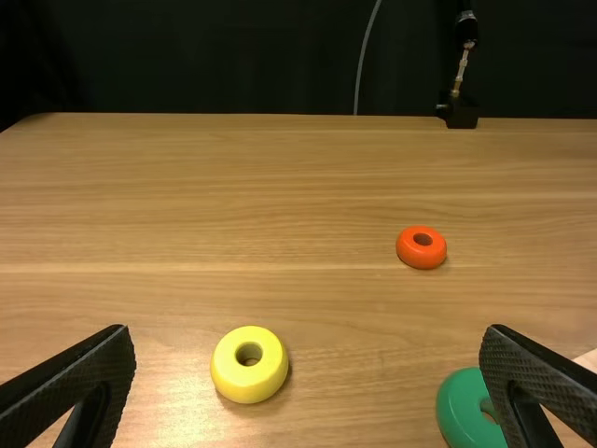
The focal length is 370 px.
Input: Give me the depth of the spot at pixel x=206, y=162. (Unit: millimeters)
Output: 460
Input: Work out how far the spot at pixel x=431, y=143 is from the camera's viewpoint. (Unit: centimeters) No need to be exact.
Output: 52
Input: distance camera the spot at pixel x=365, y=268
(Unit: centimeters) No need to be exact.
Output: 32
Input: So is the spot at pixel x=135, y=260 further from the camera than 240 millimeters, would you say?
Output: yes
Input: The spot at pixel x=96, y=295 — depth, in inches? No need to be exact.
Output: 11
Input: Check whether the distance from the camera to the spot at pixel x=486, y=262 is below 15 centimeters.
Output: no
